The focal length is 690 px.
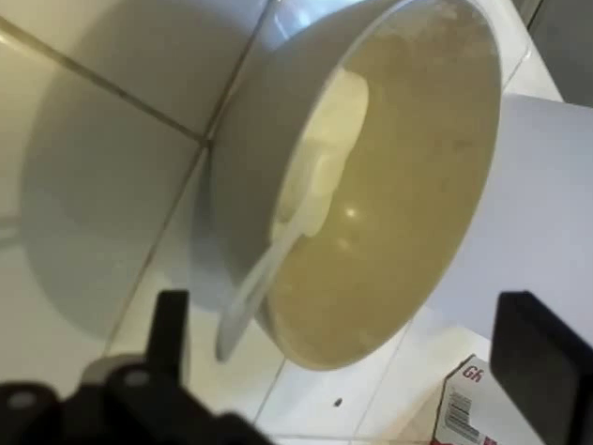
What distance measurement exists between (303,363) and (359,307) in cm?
4.8

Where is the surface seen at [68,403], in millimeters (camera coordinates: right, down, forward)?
(-40, 31, 115)

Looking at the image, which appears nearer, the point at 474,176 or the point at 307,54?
the point at 307,54

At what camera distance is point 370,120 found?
270 mm

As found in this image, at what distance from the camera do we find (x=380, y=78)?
10.09 inches

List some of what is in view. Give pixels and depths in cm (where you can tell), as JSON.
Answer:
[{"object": "barcode", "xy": [460, 414]}, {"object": "leaning white spoon", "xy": [274, 264], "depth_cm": 19.0}, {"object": "beige bowl", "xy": [422, 142], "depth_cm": 26.8}]

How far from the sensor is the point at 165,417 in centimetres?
10.4

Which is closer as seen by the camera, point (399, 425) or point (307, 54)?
point (307, 54)

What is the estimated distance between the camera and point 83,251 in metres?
0.212

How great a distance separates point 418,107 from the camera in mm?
262

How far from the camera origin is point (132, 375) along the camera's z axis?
116 millimetres

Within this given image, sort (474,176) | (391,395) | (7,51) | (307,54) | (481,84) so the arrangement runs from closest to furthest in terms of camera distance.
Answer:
(7,51) < (307,54) < (481,84) < (474,176) < (391,395)

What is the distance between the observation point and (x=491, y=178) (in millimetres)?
325

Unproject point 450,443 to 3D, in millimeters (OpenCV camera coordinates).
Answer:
(113, 164, 520)

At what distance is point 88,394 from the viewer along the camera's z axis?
118 millimetres

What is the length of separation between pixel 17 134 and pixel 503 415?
20.5cm

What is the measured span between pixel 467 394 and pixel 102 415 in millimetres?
426

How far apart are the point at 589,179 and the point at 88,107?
0.691ft
